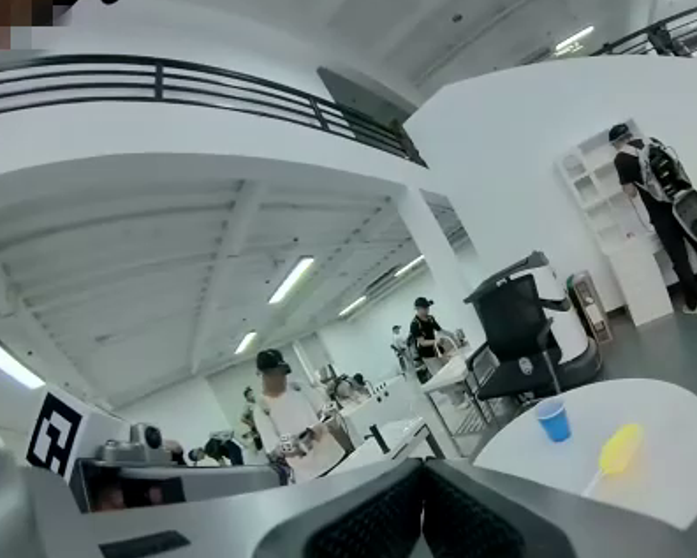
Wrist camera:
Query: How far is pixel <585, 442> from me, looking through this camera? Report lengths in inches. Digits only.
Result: 12.0
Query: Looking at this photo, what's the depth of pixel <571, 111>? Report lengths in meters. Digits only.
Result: 2.025
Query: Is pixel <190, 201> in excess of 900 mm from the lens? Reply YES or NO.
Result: YES
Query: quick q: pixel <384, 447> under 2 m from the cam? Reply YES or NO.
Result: YES
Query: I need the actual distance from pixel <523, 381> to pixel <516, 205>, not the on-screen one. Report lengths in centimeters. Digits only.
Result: 223.3
